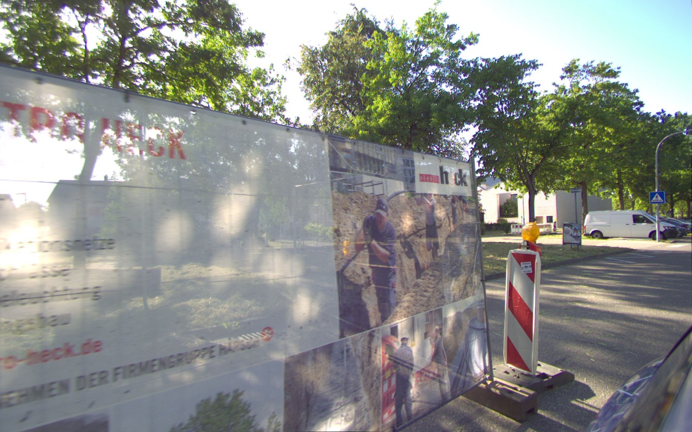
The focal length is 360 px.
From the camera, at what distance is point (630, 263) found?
1129 cm

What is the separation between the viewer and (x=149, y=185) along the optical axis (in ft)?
4.47

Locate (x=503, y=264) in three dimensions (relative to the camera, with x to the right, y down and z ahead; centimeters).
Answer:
(473, 149, 1046)

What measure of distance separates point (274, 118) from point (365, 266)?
624cm

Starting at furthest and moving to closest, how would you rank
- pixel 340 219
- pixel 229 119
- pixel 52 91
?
pixel 340 219 → pixel 229 119 → pixel 52 91

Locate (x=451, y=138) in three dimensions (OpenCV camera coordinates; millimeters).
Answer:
(7284, -4651, 23584)

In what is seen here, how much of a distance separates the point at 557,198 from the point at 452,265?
54.6m

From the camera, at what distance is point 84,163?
3.91ft

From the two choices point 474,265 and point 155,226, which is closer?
point 155,226

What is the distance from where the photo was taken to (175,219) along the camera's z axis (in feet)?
4.23

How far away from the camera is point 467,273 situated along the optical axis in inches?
357

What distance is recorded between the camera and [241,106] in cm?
154

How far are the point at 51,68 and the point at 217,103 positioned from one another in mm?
552

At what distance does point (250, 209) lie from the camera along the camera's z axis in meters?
1.52

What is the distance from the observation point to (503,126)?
16.7 meters

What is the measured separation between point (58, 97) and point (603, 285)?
9441mm

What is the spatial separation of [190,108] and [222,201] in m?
0.36

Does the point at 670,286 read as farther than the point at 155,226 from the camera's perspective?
Yes

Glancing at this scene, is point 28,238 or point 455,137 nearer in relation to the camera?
point 28,238

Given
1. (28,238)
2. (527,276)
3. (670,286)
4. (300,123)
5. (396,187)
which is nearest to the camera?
(28,238)

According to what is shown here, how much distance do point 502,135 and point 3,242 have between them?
684 inches

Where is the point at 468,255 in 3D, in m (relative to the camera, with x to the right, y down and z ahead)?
(4.65, 1.52, 13.15)

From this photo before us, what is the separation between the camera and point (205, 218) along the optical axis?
1382mm
